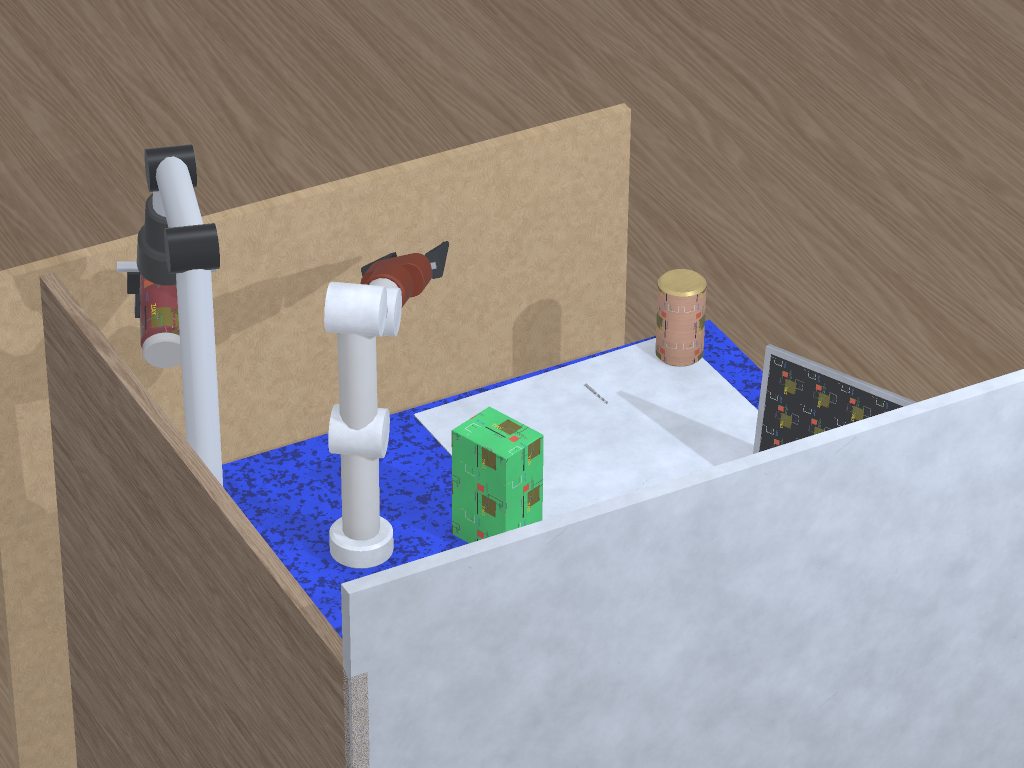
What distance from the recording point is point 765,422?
4.920 metres

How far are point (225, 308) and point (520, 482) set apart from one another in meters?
0.626

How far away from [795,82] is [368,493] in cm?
273.8

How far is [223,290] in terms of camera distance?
5206 mm

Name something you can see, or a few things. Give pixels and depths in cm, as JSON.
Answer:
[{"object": "can", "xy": [680, 317], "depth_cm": 516.5}]

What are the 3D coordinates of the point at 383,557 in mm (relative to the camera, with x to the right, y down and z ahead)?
(-163, 220, 4844)

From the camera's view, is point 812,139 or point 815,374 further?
point 812,139

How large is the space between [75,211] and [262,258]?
179.4cm

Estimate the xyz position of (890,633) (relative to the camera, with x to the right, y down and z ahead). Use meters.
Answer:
(0.445, 0.294, 4.487)

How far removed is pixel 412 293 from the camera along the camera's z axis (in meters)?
4.971

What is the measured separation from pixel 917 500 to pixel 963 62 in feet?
10.288

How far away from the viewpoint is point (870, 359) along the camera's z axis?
656.5 centimetres

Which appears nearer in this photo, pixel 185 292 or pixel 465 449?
pixel 185 292

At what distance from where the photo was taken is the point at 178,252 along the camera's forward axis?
14.676 feet

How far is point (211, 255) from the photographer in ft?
14.707

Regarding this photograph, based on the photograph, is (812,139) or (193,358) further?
(812,139)

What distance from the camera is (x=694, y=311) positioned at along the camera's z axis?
16.944 ft

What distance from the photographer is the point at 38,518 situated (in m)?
5.258
